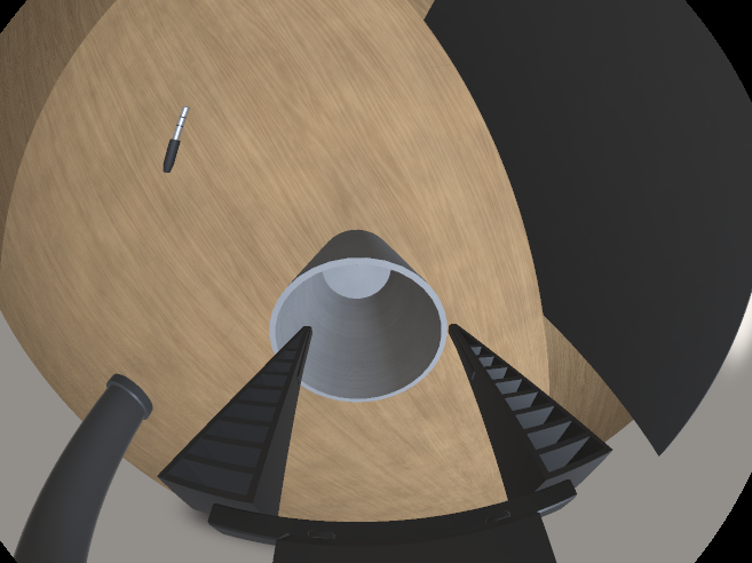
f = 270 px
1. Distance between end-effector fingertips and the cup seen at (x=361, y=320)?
92 mm.
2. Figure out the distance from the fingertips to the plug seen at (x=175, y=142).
215 mm.
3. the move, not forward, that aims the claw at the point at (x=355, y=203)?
Left 12 mm, then up 41 mm.
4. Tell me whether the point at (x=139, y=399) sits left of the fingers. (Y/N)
Y.
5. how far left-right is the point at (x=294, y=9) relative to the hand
Left 60 mm.
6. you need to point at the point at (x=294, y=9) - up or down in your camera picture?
Up.
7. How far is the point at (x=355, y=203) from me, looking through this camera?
202 mm.
